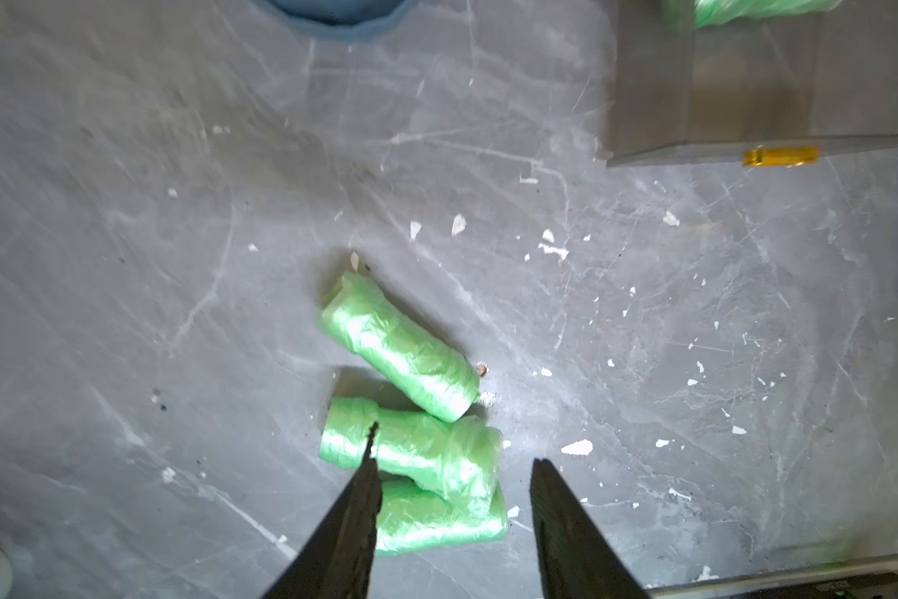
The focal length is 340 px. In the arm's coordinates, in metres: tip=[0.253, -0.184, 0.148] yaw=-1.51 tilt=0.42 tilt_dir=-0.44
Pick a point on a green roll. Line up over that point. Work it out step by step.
Green roll: at (423, 366)
Where the gripper would land: (413, 359)
Error right in the image: about 0.007 m
Error up in the image: about -0.004 m
Image right, in the arm's axes = (cos(yaw), sin(yaw)) = (cos(-1.51), sin(-1.51)) = (0.061, -0.998)
Image up, in the arm's axes = (-sin(yaw), cos(yaw)) = (0.998, 0.061)
Move = error right * image right + error up * image up = 0.007 * (0.061, -0.998) + (-0.004) * (0.998, 0.061) = (-0.004, -0.007) m
New position = tip + move = (0.253, -0.184) + (-0.004, -0.007) = (0.249, -0.191) m
Distance to move = sqrt((-0.004)^2 + (-0.007)^2) = 0.008 m
Lined up before the move (within 0.02 m)? 0.008 < 0.02, so yes
